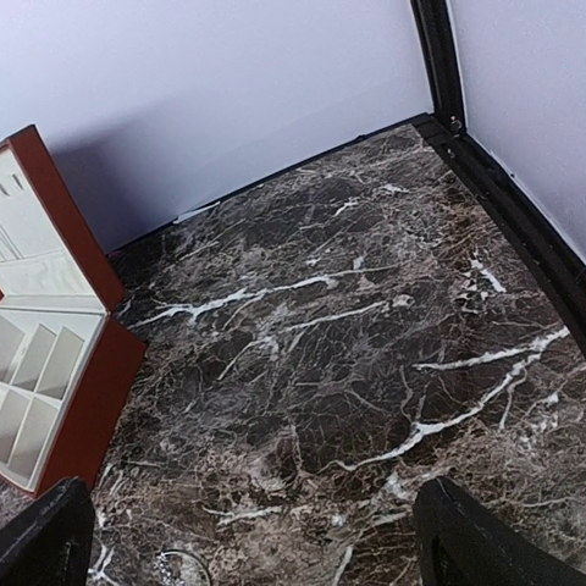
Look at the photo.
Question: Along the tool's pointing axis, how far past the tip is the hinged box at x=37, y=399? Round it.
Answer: 23 cm

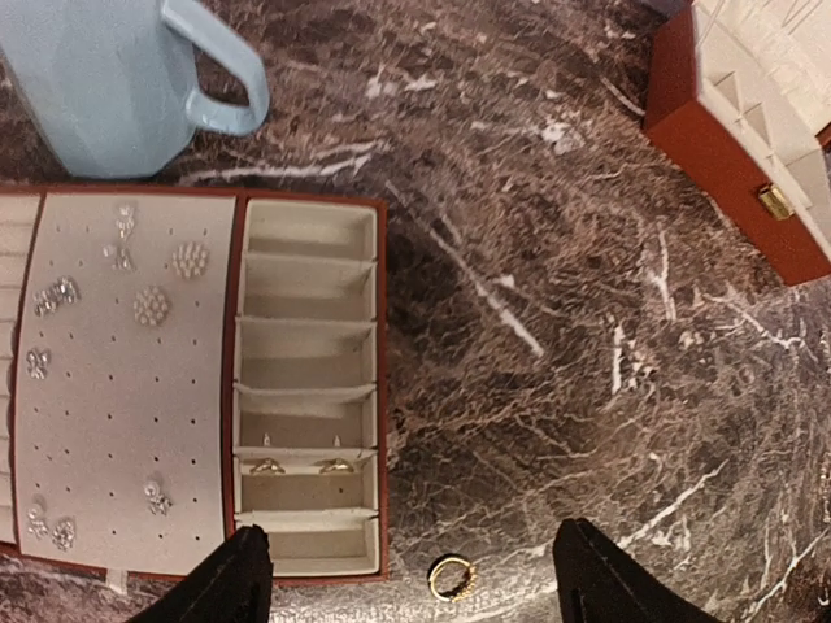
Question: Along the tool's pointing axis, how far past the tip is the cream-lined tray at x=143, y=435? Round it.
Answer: 5 cm

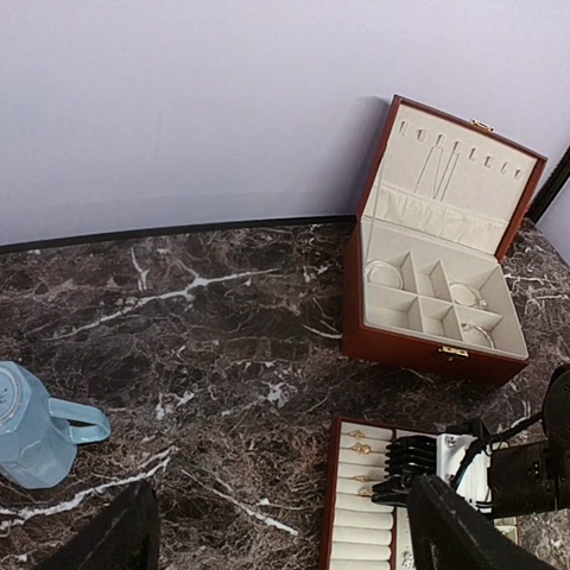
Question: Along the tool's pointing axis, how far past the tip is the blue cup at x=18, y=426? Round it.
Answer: 10 cm

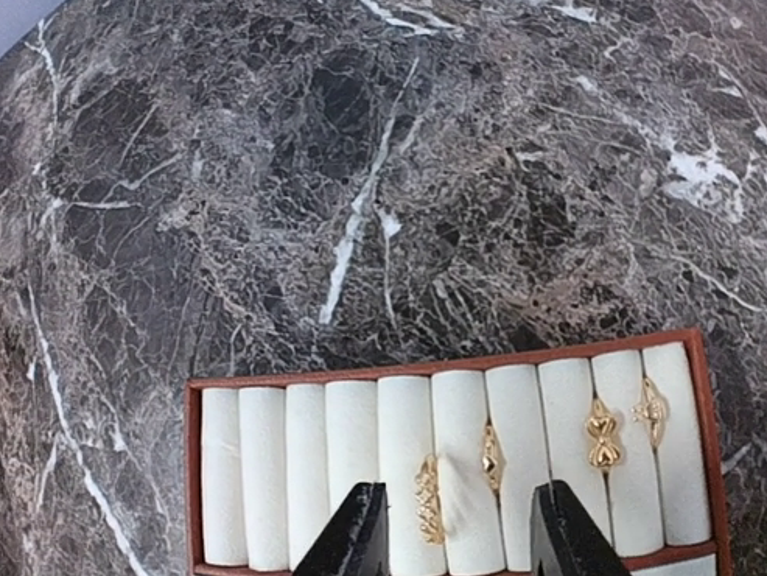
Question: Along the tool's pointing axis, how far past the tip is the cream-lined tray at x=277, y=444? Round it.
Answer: 4 cm

